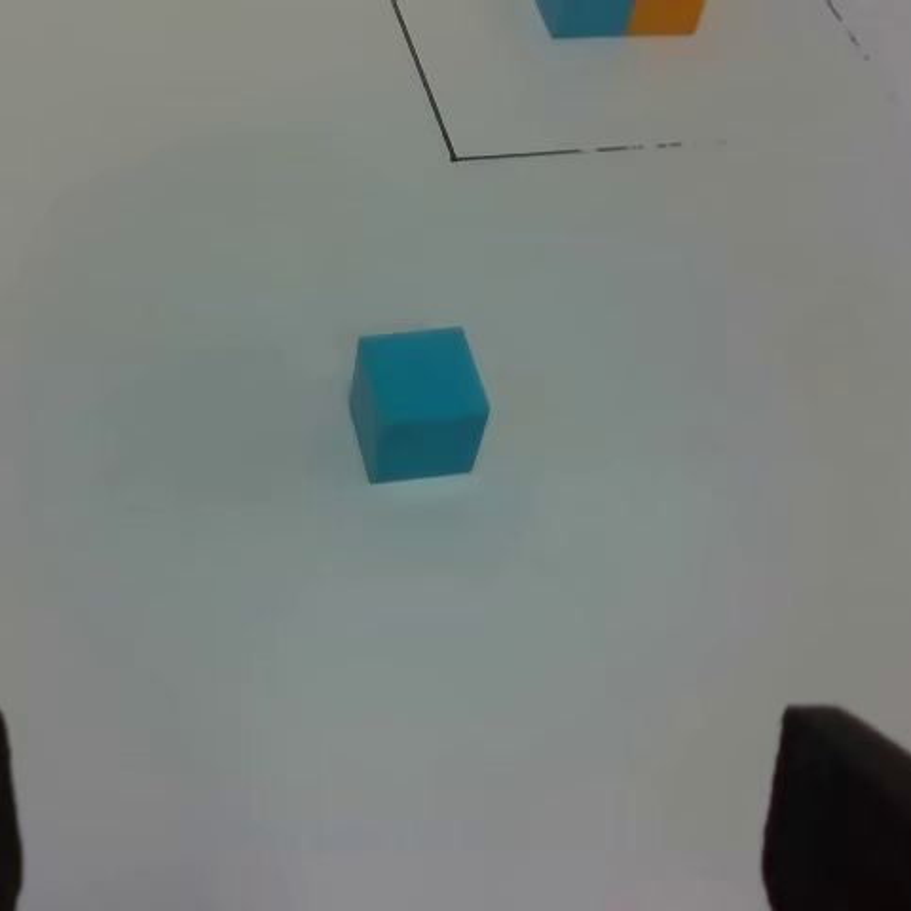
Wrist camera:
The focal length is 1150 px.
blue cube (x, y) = (x=418, y=403)
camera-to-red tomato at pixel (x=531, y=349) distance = No red tomato in view
